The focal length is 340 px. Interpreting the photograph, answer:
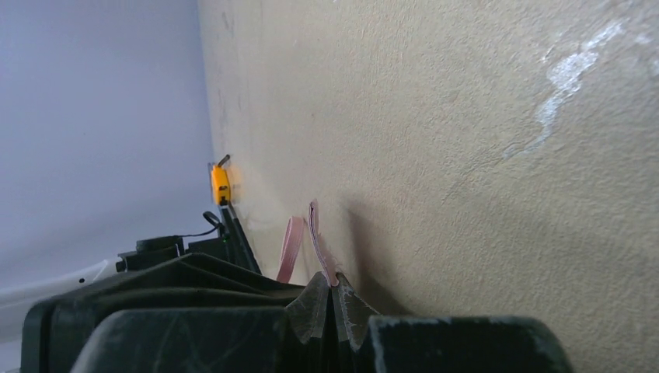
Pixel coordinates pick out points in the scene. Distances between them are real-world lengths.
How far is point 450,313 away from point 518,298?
26 millimetres

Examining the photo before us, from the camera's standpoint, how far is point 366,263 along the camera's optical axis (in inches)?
5.66

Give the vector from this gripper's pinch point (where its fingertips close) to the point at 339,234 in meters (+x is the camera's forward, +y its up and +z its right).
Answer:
(0.019, 0.015, 0.005)

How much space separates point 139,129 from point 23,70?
18.3 cm

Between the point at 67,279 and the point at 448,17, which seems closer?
the point at 448,17

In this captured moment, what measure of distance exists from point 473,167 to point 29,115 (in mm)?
746

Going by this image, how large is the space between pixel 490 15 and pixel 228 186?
1.644 feet

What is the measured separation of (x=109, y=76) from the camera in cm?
59.5

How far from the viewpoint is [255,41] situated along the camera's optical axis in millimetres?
262

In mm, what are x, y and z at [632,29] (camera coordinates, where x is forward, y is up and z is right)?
(52, 25, 46)

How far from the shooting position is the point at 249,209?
39.7 centimetres

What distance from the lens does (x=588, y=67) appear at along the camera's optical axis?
0.06 m

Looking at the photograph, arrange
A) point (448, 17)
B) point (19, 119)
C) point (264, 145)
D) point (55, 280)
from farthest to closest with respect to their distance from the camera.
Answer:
point (19, 119) > point (55, 280) > point (264, 145) > point (448, 17)

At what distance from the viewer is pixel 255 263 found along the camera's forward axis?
408 mm

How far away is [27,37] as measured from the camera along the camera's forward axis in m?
0.53

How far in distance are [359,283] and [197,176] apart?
0.67m

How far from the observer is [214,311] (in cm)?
3.4

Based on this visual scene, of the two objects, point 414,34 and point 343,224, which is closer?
point 414,34

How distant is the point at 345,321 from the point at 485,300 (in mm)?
36

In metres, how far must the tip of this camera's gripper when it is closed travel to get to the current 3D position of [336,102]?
0.07

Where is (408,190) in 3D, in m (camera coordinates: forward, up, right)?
(0.110, 0.000, 0.024)

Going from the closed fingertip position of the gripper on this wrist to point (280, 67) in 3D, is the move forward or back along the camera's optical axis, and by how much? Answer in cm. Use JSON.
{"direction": "forward", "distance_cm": 6.8}

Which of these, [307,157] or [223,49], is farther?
[223,49]

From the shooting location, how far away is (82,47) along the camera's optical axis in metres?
0.56

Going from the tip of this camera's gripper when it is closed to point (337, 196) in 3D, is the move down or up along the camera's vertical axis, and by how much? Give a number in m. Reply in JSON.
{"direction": "up", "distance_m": 0.034}

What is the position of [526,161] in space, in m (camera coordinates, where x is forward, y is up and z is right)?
(0.071, 0.006, 0.040)

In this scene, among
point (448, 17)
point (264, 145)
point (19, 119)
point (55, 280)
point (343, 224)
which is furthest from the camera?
point (19, 119)
